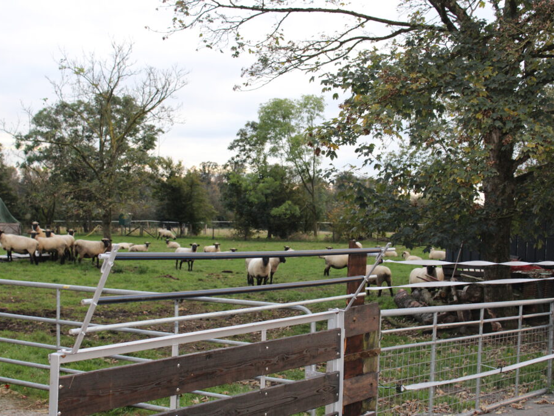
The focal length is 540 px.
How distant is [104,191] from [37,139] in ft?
14.3

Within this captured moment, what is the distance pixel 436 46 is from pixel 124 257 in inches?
370

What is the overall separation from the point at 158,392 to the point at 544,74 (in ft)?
29.6

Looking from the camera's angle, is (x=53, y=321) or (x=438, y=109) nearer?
(x=53, y=321)

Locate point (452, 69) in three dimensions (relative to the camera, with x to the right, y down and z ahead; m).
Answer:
(3.23, -2.54, 9.87)

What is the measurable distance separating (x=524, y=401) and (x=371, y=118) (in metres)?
5.30

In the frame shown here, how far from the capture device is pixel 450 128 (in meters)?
9.59

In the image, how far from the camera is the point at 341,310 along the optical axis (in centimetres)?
385

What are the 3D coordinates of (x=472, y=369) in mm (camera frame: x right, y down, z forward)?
(2180, 1793, 5964)

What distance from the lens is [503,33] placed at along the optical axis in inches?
386

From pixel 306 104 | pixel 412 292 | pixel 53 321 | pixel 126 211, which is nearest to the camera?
pixel 53 321

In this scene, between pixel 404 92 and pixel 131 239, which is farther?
pixel 131 239

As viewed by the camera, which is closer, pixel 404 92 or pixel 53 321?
pixel 53 321

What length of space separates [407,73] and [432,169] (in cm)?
185

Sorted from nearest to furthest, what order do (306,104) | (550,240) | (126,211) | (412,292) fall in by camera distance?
1. (412,292)
2. (550,240)
3. (126,211)
4. (306,104)

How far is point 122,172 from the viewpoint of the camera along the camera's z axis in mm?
28798

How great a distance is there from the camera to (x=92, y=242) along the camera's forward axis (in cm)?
2130

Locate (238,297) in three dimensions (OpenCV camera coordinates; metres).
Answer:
(-0.94, 2.19, 13.23)

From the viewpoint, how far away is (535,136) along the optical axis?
27.4 ft

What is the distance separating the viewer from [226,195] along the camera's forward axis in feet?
166

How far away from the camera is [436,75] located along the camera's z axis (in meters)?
9.86

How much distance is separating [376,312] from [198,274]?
606 inches

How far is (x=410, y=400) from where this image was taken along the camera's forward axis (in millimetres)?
6168
